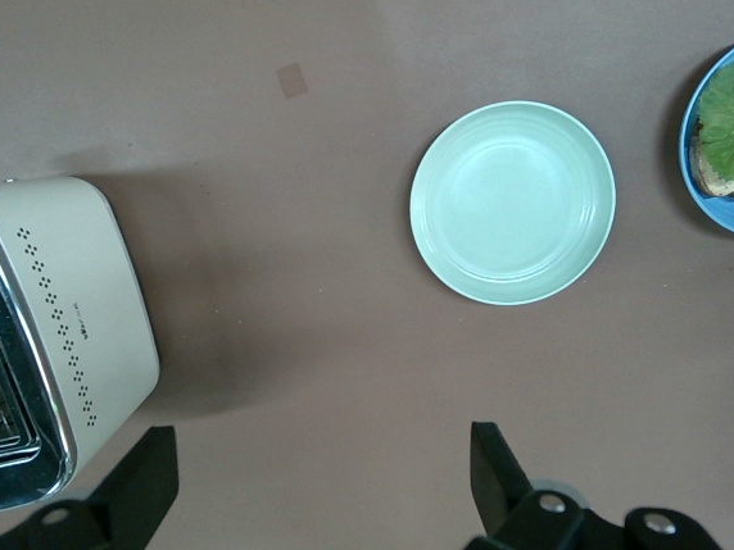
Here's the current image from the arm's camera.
Image up/down needed from the tool axis for the mint-green plate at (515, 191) - up
forward end effector travel left to the mint-green plate - 341 mm
the toaster approach depth from the jaw tips - 200 mm
gripper lateral delta to the mint-green plate - 167 mm to the right
the toaster left or right of hand - left
